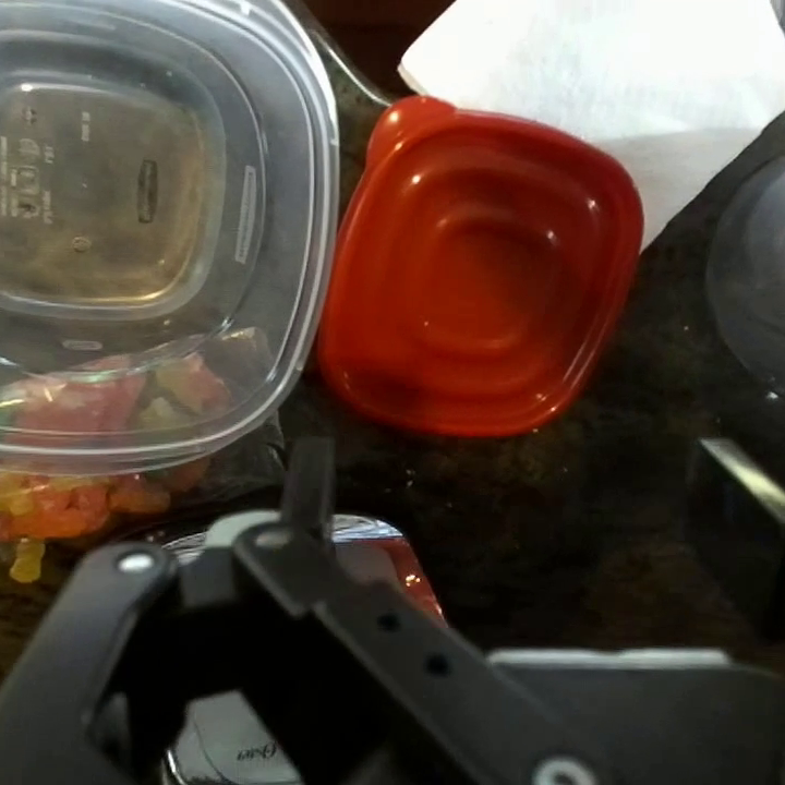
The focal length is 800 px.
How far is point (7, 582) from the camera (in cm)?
38.2
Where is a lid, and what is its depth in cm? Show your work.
Pixel: (491, 232)
Edges: (443, 433), (519, 120)
Size in the image = √((519 − 443)² + (433 − 120)²) = 322 px
True size ≈ 15.6 cm
Depth = focal length × true size / size in the image = 800 × 15.6 / 322 = 38.8 cm
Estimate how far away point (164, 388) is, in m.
0.323
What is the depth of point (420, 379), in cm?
40.5
